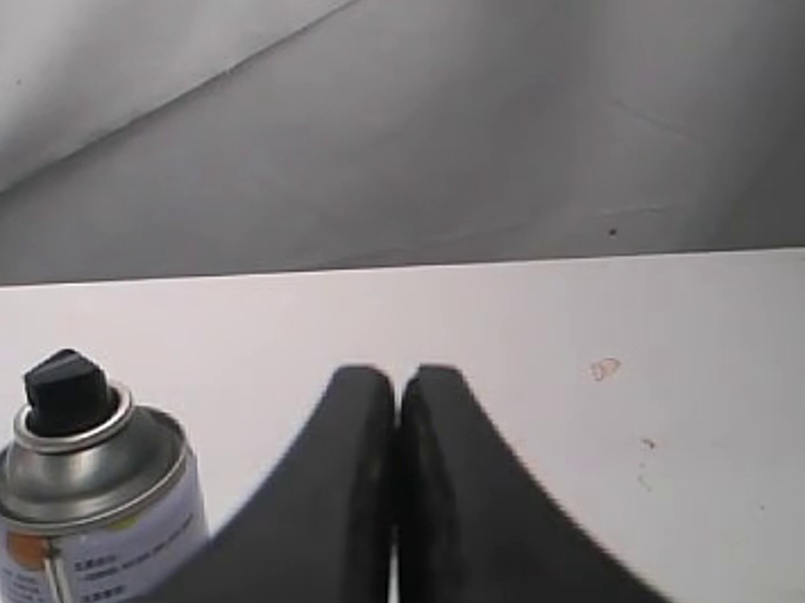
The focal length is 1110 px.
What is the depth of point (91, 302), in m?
0.71
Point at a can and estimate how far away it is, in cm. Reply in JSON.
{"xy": [94, 515], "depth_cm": 28.8}
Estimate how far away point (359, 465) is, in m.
0.10
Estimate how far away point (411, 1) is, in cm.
94.2
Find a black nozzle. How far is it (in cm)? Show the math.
Position in the image: (69, 391)
Endpoints: (26, 393), (112, 393)
Size in pixels = 112 - 26 = 86 px
Actual size: about 2.2 cm
Depth = focal length * actual size / size in pixels = 1110 * 2.2 / 86 = 28.4 cm
